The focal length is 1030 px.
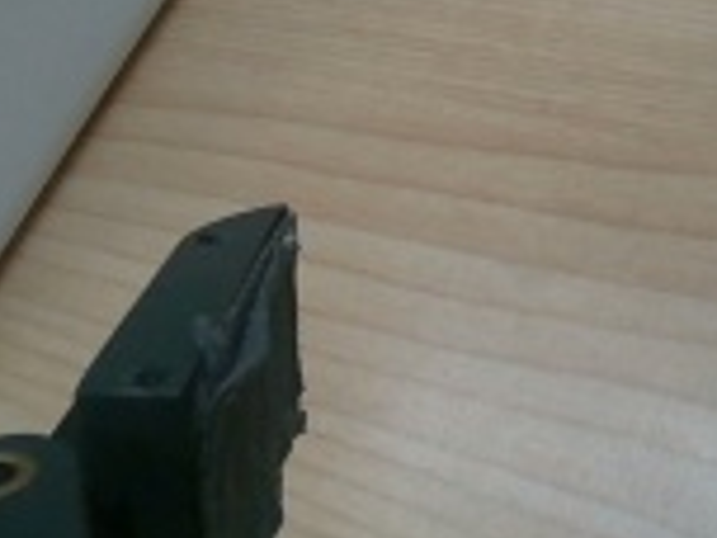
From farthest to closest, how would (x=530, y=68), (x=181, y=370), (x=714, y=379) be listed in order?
(x=530, y=68) > (x=714, y=379) > (x=181, y=370)

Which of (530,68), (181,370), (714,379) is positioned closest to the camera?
(181,370)

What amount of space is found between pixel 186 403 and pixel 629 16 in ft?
0.485

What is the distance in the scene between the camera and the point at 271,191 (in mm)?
214

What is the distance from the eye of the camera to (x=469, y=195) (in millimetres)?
188

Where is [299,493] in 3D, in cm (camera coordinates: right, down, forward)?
(-0.9, 3.7, 17.4)

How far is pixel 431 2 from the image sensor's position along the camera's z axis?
0.221 m

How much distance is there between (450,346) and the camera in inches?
6.84

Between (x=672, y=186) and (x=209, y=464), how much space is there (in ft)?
0.384

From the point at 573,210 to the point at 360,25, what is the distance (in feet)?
0.252

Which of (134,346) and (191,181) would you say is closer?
(134,346)

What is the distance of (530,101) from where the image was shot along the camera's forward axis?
193 millimetres

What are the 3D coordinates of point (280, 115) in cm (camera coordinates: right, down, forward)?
(-1.6, -3.3, 22.4)

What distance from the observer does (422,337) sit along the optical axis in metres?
0.177

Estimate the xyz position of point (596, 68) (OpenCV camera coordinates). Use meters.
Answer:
(0.045, -0.038, 0.189)

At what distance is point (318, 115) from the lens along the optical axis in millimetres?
219

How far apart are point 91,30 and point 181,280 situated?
0.570 feet

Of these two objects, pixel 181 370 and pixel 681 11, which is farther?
pixel 681 11

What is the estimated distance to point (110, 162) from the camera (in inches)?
9.56

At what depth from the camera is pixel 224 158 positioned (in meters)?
0.225

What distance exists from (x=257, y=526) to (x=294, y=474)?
0.092 meters

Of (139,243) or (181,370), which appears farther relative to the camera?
(139,243)

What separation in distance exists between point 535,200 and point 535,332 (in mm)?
26
